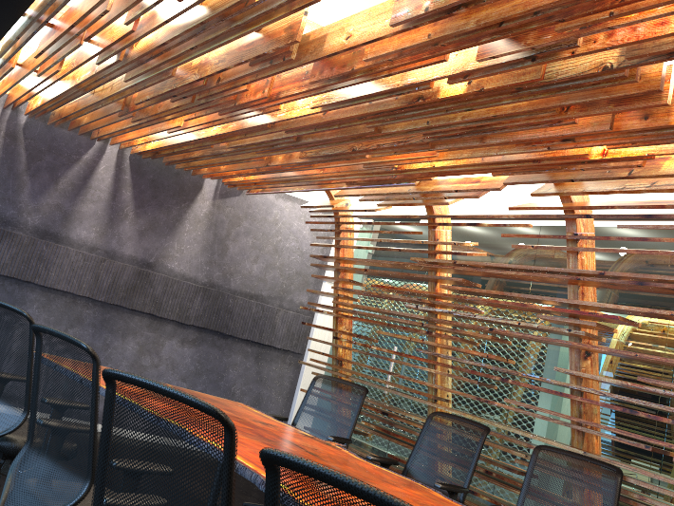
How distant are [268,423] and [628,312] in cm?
269

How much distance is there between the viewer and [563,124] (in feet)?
15.0

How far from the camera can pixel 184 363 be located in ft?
32.2

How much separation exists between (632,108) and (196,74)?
9.47ft

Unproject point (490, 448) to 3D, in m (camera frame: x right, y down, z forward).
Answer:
(1.37, 1.71, 7.97)

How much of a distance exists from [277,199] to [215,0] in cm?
615

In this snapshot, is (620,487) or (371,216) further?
(371,216)

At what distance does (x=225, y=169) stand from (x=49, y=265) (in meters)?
2.13

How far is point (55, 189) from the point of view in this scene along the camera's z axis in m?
8.97

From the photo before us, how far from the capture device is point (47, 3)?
15.4ft

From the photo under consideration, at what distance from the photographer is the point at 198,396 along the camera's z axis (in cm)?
710

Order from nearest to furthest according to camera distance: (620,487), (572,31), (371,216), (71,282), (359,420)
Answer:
(572,31) → (620,487) → (371,216) → (71,282) → (359,420)

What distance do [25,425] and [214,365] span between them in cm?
490

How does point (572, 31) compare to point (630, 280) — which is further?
point (630, 280)

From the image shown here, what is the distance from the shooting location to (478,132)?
517 cm

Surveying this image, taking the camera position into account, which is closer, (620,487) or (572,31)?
(572,31)

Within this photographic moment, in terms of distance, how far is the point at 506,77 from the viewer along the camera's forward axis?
4.15 meters

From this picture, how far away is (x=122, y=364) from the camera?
9462 millimetres

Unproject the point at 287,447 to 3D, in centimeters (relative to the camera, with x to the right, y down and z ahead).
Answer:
(-31, 117, 544)

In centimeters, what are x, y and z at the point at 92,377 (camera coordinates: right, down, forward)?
(-99, 50, 353)

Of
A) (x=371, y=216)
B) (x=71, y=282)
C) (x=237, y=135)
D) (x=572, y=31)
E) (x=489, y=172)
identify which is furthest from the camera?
(x=71, y=282)

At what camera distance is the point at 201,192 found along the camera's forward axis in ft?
32.2

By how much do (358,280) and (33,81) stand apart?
4814mm
